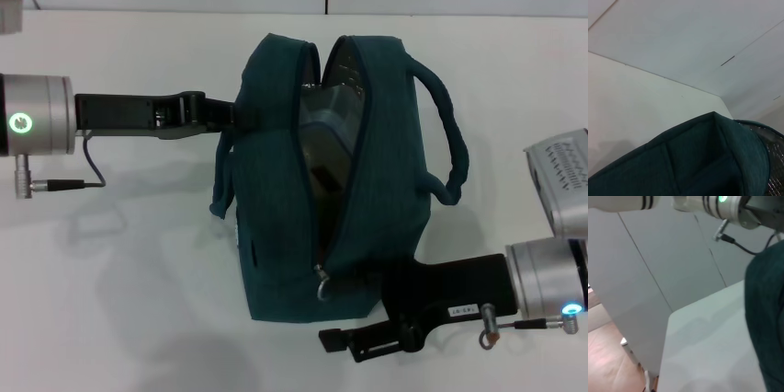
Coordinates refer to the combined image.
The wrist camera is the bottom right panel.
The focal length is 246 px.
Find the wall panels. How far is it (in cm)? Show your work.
Location: (660, 269)
Edges: (646, 263), (701, 236)
Apparent span = sqrt((701 - 646)^2 + (263 - 236)^2) = 61 px
Actual span: about 31.7 cm
Distance from the camera = focal length * actual span / apparent span = 246 * 31.7 / 61 = 127.8 cm
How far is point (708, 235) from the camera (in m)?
1.244
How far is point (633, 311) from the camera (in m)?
1.417
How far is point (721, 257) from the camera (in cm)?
129.8
